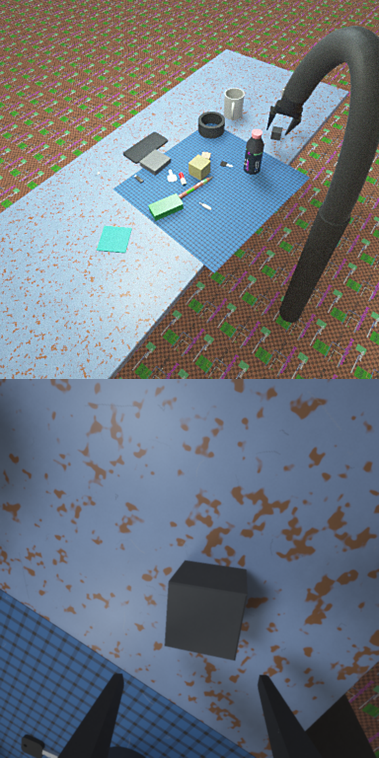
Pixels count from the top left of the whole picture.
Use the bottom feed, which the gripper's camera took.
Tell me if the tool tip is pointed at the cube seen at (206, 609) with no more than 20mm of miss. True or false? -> False.
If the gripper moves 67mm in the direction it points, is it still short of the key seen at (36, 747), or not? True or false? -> False.
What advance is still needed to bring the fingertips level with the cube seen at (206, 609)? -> 1.1cm.
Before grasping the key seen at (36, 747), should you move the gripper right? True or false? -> False.
